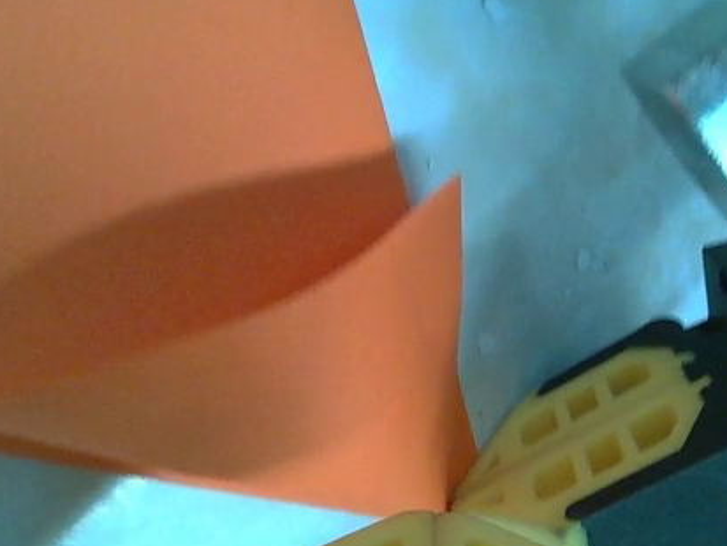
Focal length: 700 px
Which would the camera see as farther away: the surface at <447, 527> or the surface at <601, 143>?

surface at <601, 143>

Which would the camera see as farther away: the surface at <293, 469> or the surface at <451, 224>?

surface at <451, 224>

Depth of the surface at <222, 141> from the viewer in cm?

11.7

